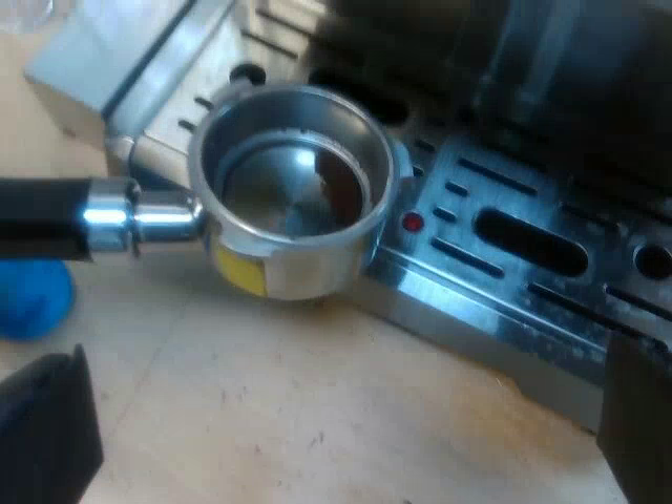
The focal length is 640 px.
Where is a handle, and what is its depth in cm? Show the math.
Pixel: (42, 215)
Edges: (102, 179), (102, 252)
Span in the image = 252 - 179 = 73 px
Real span ~ 2.3 cm
Depth = focal length * real span / span in the image = 640 * 2.3 / 73 = 20.2 cm
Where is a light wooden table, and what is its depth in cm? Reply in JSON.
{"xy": [315, 421], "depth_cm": 32.6}
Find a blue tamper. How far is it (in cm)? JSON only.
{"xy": [30, 299], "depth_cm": 32.1}
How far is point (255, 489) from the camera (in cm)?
31.3
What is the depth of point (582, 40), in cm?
29.4
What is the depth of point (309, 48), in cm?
34.2
